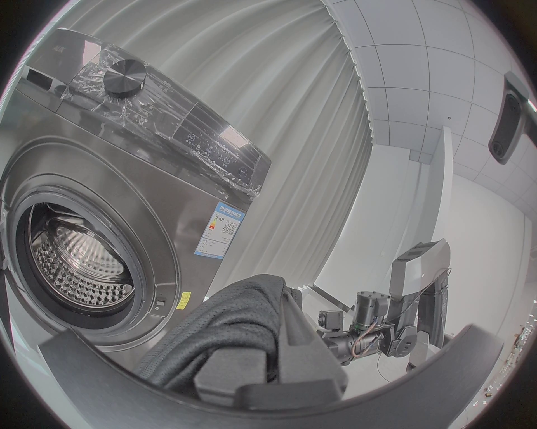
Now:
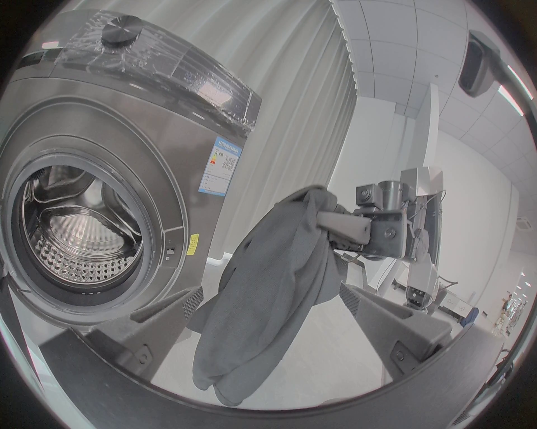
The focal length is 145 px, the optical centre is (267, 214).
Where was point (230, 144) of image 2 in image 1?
[232, 209]
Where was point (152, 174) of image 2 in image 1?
[149, 233]
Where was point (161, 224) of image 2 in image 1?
[154, 278]
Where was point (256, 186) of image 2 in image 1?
[266, 234]
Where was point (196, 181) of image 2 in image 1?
[192, 244]
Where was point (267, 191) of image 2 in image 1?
[276, 239]
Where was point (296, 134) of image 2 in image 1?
[311, 184]
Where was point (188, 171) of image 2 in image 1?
[185, 234]
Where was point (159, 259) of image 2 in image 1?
[148, 307]
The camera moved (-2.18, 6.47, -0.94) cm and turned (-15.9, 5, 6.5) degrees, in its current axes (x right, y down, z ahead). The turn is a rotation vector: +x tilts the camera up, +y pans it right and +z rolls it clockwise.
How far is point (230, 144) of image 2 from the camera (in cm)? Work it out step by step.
Same point in image 1: (232, 209)
Lens distortion: too large to triangulate
Depth ≈ 26.4 cm
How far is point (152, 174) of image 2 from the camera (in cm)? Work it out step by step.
Same point in image 1: (149, 233)
Lens distortion: too large to triangulate
Depth ≈ 18.8 cm
